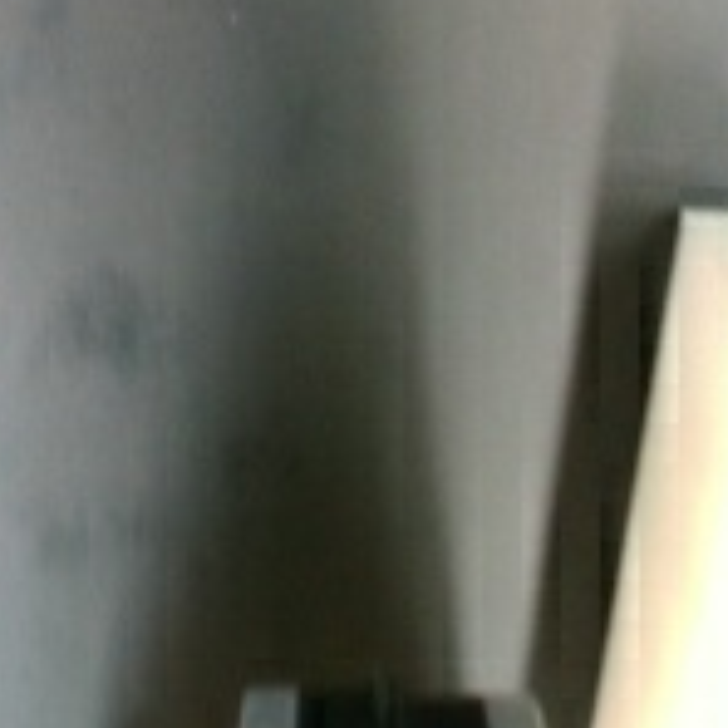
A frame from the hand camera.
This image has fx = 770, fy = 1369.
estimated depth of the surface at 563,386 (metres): 0.166
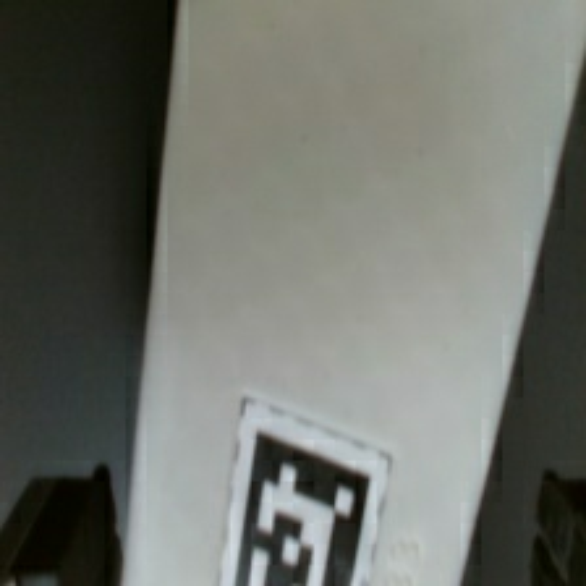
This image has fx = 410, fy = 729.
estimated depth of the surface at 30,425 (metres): 0.101
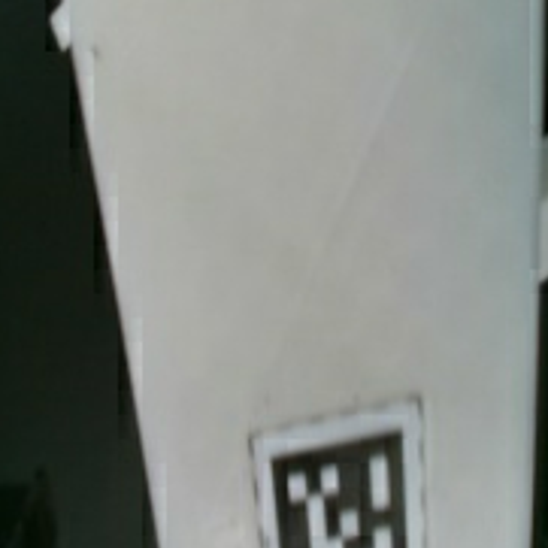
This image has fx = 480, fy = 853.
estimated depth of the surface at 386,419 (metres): 0.072
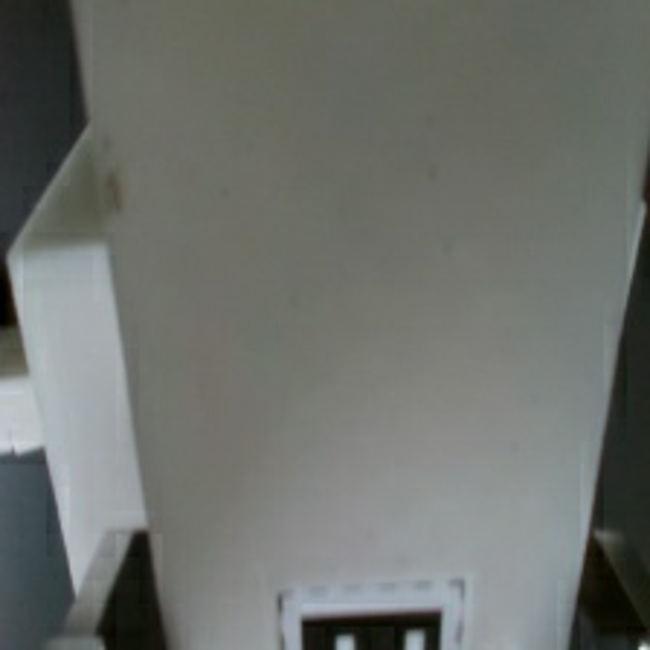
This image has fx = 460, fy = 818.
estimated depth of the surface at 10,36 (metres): 0.189
